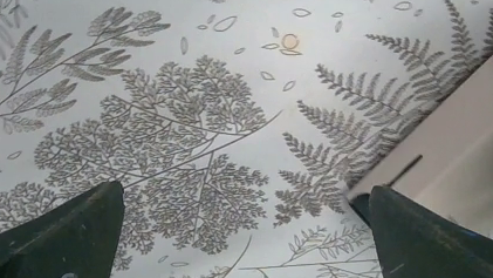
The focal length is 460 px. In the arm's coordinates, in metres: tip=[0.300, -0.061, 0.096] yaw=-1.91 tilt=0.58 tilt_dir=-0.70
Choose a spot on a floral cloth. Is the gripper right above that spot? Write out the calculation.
Floral cloth: pixel (224, 52)
Spot straight below the gripper: (210, 122)
Error right in the image ≈ 0.007 m
Error up in the image ≈ 0.033 m
Image right, in the arm's axes = (cos(yaw), sin(yaw)) = (cos(-1.91), sin(-1.91)) = (-0.333, -0.943)
Image up, in the arm's axes = (-sin(yaw), cos(yaw)) = (0.943, -0.333)
Move = error right * image right + error up * image up = 0.007 * (-0.333, -0.943) + 0.033 * (0.943, -0.333) = (0.029, -0.018) m
Target = tip + move = (0.300, -0.061) + (0.029, -0.018) = (0.329, -0.079) m
Distance to move = sqrt(0.029^2 + (-0.018)^2) = 0.034 m
Lined up (within 0.02 m)? 0.034 >= 0.02, so no
